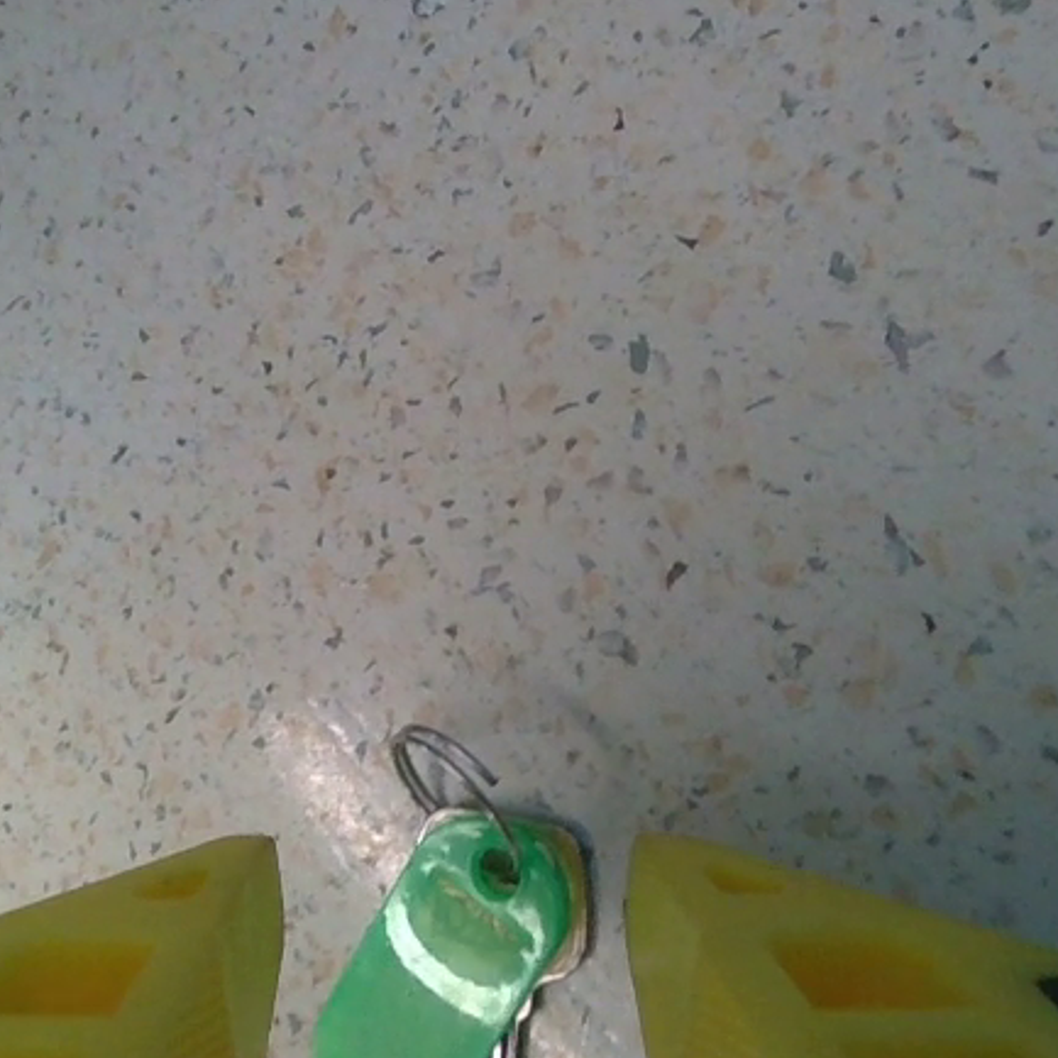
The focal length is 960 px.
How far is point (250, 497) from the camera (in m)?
0.157
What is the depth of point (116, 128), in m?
0.185
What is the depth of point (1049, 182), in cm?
10.6
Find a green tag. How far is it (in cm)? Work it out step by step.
Pixel: (465, 934)
Endpoints: (369, 931), (515, 1016)
Size in the image = √((515 − 369)² + (1016 − 931)²) = 169 px
Physical size ≈ 2.2 cm
Depth = focal length × physical size / size in the image = 960 × 2.2 / 169 = 12.5 cm
